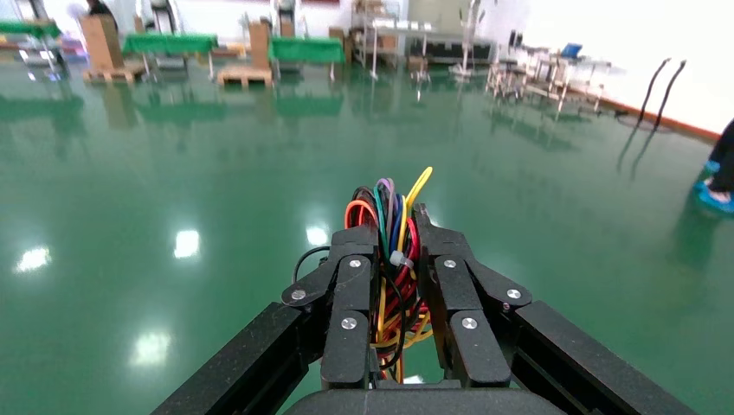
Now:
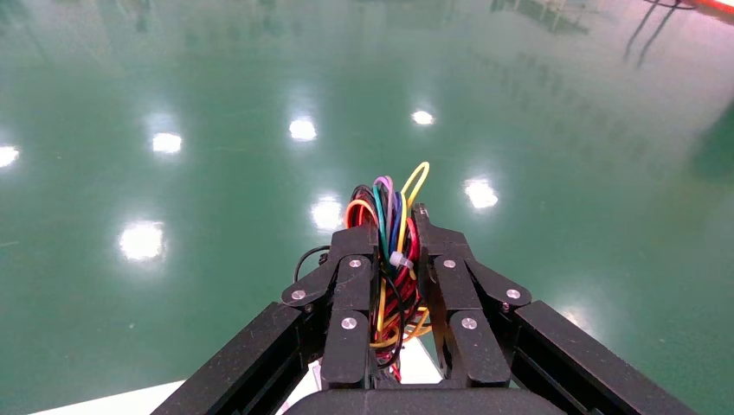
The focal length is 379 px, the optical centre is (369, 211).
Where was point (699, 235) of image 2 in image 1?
[690, 350]
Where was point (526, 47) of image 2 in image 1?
[523, 165]
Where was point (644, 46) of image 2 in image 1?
[632, 163]
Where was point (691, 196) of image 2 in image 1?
[680, 310]
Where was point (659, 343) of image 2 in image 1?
out of view
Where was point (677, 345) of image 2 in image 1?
out of view
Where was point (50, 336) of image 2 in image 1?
out of view
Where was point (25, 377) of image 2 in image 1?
out of view
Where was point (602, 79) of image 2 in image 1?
[593, 196]
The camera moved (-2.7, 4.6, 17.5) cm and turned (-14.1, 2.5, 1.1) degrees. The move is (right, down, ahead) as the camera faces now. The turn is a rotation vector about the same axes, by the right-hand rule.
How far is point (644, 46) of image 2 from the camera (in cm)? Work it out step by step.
Match in image 1: (632, 163)
Lens distortion: small
With the camera's turn undone = (632, 163) rotated by (14.1, -2.5, -1.1) degrees = (622, 61)
Parallax in x = 622 - 644 = -22 px
Pixels from centre = 622 - 369 = 253 px
Depth = (focal length * move right - pixels from centre * move ahead) / parallax = (379 * (-2.7) - 253 * 17.5) / (-22) = (-1023.3 - 4427.5) / (-22) = -5450.8 / (-22) = 247.8 cm
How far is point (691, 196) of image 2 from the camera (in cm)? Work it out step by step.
Match in image 1: (680, 310)
Lens distortion: small
With the camera's turn undone = (680, 310) rotated by (14.1, -2.5, -1.1) degrees = (645, 208)
Parallax in x = 645 - 691 = -46 px
Pixels from centre = 645 - 369 = 276 px
Depth = (focal length * move right - pixels from centre * move ahead) / parallax = (379 * (-2.7) - 276 * 17.5) / (-46) = (-1023.3 - 4830) / (-46) = -5853.3 / (-46) = 127.2 cm
